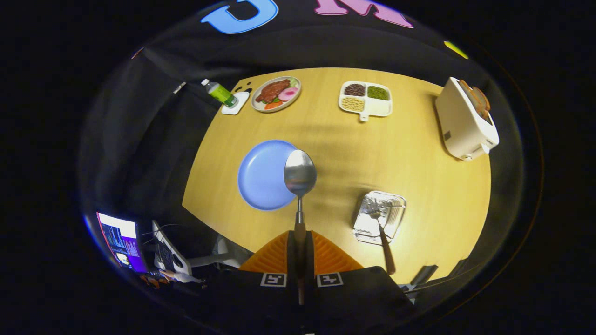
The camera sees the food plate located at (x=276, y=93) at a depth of 48.8 cm.
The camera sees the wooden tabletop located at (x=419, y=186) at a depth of 28.5 cm.
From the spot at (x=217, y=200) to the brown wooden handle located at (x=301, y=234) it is 45.7 cm.
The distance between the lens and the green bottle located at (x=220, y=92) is 48.5 cm.
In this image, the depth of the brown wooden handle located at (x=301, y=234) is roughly 12.4 cm.
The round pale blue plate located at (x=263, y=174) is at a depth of 42.2 cm.
